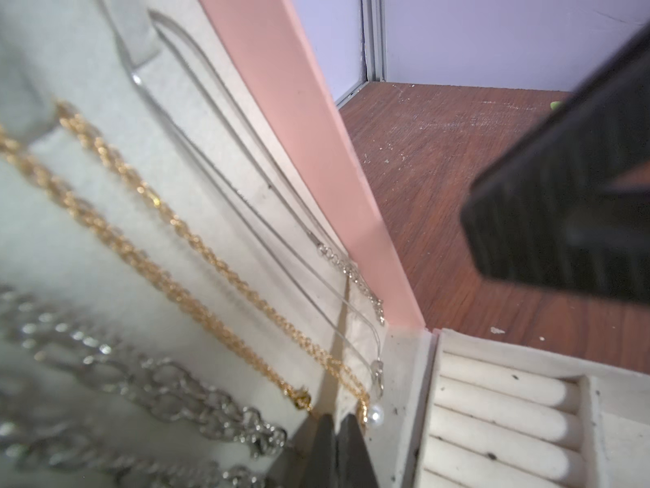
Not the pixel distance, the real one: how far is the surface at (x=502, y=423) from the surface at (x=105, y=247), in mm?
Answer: about 207 mm
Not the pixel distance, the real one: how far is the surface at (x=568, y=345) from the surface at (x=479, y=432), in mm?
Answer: about 91 mm
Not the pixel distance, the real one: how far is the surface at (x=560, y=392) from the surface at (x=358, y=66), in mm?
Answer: about 567 mm
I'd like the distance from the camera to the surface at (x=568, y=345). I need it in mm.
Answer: about 181 mm
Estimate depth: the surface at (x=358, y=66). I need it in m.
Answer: about 0.548 m
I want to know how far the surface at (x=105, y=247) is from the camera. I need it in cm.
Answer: about 6.4 cm
